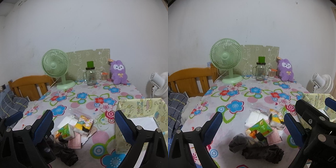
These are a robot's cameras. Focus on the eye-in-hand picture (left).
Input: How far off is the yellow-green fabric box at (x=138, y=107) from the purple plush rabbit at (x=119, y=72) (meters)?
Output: 0.396 meters
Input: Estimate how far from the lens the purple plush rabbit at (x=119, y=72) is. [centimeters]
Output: 57.3 centimeters
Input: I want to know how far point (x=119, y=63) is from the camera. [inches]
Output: 24.4 inches
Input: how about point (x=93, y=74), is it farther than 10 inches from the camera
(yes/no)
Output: Yes
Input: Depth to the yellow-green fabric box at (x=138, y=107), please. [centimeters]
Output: 22.4 centimeters
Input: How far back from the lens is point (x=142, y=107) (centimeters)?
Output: 22.2 centimeters
